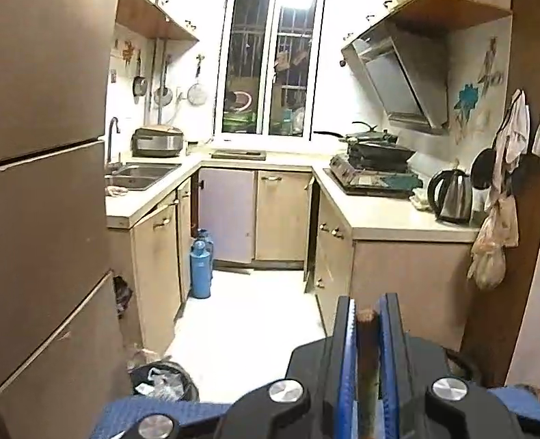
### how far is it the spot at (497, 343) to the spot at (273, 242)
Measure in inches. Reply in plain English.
The straight-line distance between the spot at (497, 343) and the spot at (273, 242) is 73.9 in.

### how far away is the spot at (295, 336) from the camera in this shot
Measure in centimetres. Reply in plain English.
The spot at (295, 336) is at a depth of 222.1 cm.

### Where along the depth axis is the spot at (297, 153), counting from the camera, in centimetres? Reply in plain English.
The camera is separated from the spot at (297, 153) by 318.0 cm.

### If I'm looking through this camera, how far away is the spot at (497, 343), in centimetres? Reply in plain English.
The distance between the lens and the spot at (497, 343) is 136.5 cm.

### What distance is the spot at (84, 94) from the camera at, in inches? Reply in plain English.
From the viewpoint of this photo, the spot at (84, 94) is 33.9 in away.

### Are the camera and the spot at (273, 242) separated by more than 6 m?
no

